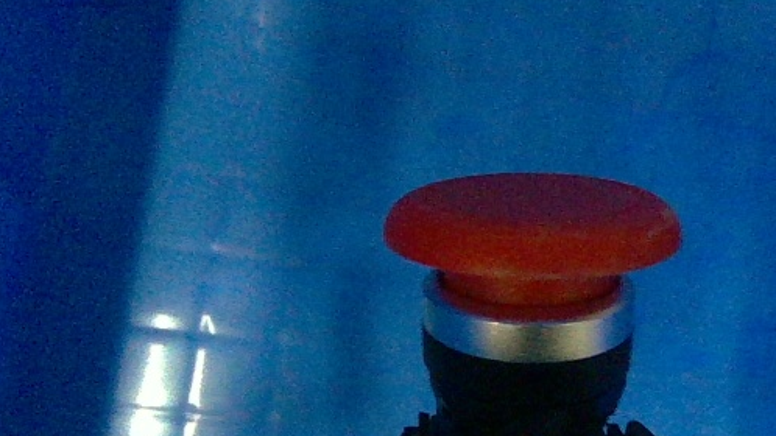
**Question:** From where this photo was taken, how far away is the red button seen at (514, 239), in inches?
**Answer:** 2.8 in.

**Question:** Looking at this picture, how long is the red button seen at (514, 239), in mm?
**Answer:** 37 mm.

